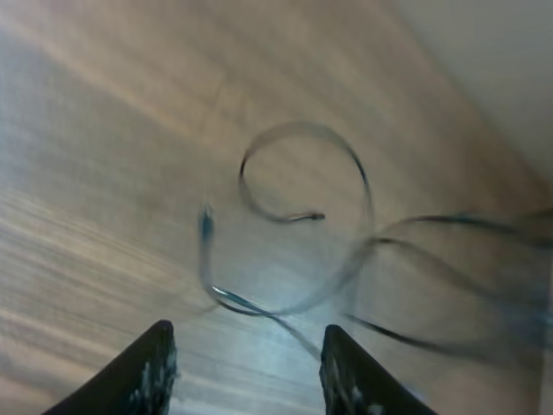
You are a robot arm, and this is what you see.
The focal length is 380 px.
Report the depth difference of the spot at (501, 332) with respect to the spot at (183, 336).
Answer:
40.8 centimetres
Say how much deeper the spot at (430, 114) sits than the spot at (9, 212).
Answer:
38.9 centimetres
What's the depth of the spot at (320, 338) in this frame?
Answer:
48.5 centimetres
which is deeper the spot at (336, 279) or the spot at (548, 242)
Answer:
the spot at (548, 242)
Please determine how far apart the spot at (336, 279) and the spot at (501, 332) are.
Answer:
48.9 centimetres
